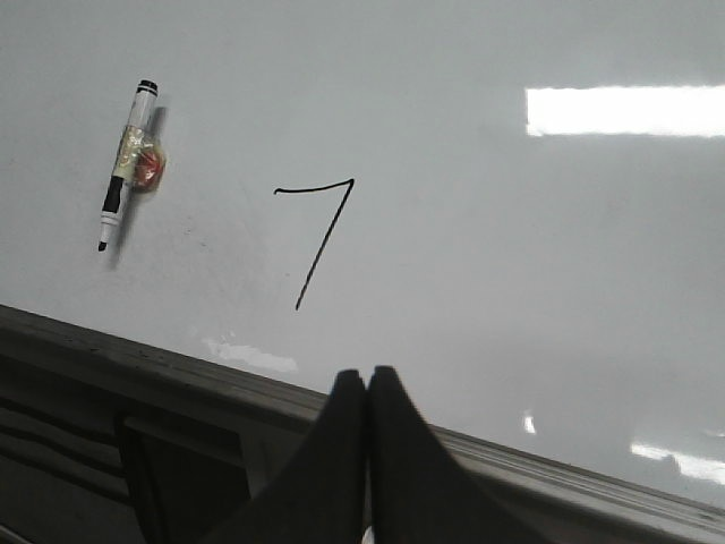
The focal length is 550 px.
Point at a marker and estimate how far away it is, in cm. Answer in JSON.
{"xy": [121, 178], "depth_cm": 42.6}
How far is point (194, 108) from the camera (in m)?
0.451
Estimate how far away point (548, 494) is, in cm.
28.2
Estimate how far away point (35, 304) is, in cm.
46.3
